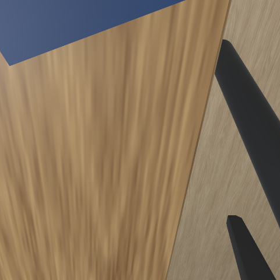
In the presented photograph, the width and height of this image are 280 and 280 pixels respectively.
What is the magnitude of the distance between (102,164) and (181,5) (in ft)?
0.418

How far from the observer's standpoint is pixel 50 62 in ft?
0.674

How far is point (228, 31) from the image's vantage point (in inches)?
42.33

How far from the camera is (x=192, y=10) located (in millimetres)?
187

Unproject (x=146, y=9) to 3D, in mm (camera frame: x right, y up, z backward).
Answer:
(3, 56, -142)

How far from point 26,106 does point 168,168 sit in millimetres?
113

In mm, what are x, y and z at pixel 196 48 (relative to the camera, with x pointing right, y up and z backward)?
(34, 55, -200)

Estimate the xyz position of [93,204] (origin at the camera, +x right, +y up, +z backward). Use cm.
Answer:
(-3.9, -5.4, -28.0)

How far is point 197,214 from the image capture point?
63.08 inches

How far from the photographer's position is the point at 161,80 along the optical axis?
212mm

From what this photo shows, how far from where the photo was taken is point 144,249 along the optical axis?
31.8 cm

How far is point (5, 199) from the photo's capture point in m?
0.276

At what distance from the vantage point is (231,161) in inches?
55.19

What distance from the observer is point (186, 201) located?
1547 millimetres
